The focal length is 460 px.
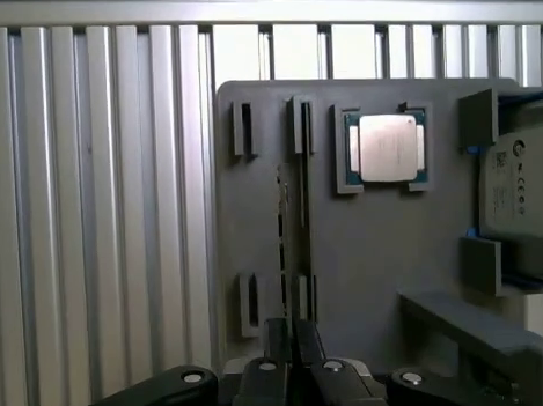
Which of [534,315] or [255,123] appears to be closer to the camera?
[255,123]

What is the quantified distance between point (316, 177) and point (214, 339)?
0.417 feet

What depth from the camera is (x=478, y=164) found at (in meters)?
0.315

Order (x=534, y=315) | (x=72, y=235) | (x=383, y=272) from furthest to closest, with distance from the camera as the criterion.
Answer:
(x=534, y=315), (x=383, y=272), (x=72, y=235)

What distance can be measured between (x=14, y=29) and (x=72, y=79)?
49 millimetres

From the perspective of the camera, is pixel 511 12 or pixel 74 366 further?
pixel 511 12

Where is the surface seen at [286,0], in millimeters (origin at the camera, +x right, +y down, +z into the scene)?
(10, -135, 304)

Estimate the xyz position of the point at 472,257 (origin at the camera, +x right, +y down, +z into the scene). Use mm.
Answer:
(132, 36, 302)

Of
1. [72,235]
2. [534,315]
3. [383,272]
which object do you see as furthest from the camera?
[534,315]

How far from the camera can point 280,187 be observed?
0.973 ft

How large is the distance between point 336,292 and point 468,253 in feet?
0.301

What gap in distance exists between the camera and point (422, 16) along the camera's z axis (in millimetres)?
316

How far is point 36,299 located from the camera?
28.5 centimetres

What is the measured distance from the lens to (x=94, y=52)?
28.7cm

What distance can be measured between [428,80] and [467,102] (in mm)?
29

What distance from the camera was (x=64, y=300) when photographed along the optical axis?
288mm

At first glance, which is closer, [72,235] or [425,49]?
[72,235]

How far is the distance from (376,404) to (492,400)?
2.5 cm

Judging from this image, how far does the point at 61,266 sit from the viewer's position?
0.942 feet

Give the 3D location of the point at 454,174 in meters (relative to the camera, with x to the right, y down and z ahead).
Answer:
(0.124, -0.020, 0.312)

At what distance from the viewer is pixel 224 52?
0.298 m

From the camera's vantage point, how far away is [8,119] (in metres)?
0.281

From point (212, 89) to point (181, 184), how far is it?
0.066 meters
